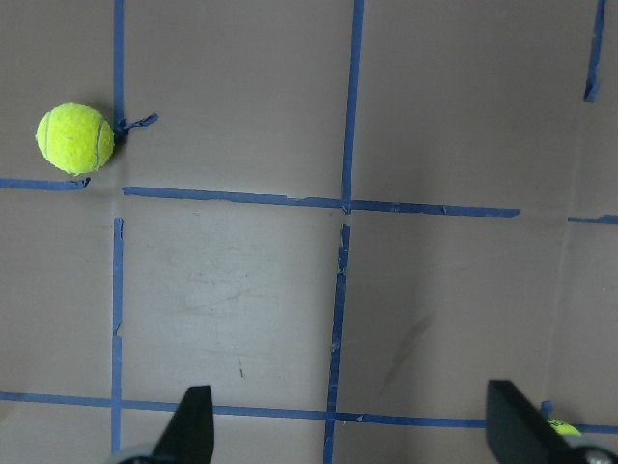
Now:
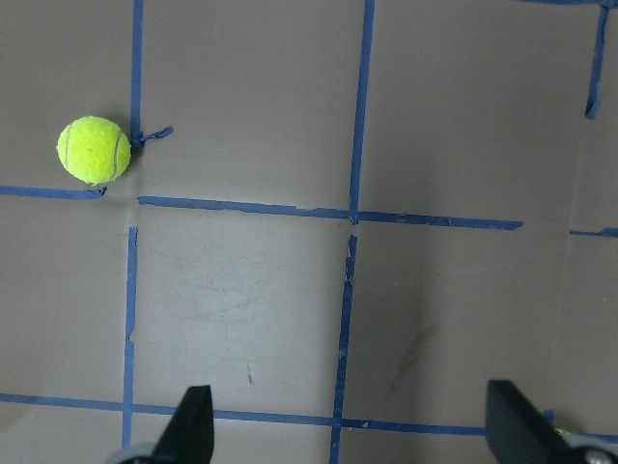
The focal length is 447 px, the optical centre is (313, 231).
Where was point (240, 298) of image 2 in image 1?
[230, 290]
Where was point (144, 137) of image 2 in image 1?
[128, 125]
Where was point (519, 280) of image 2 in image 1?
[516, 270]
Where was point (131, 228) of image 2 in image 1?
[116, 220]
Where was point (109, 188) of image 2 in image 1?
[93, 179]
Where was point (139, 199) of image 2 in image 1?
[124, 190]
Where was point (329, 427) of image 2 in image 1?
[323, 421]
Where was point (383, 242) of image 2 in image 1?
[377, 231]
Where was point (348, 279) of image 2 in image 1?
[340, 270]
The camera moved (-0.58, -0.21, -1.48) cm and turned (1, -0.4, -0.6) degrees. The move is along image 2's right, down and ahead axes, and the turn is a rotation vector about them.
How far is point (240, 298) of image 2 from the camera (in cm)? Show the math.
Match in image 1: (230, 290)
Lens distortion: small
With the camera's turn undone = (230, 290) rotated by (-1, 0.4, 0.6) degrees = (232, 297)
Shift in x = 232 - 240 = -8 px, too small to triangulate
Depth ≈ 50.2 cm
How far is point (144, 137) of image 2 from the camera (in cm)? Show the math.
Match in image 1: (128, 125)
Lens distortion: small
With the camera's turn undone = (128, 125) rotated by (-1, 0.4, 0.6) degrees = (133, 132)
Shift in x = 133 - 144 = -11 px
Pixels from centre = 133 - 313 = -180 px
Depth = (focal length × move right - pixels from centre × move ahead) / shift = (447 × (-0.58) - (-180) × (-1.48)) / (-11) = (-259.26 - 266.4) / (-11) = -525.66 / (-11) = 47.8 cm
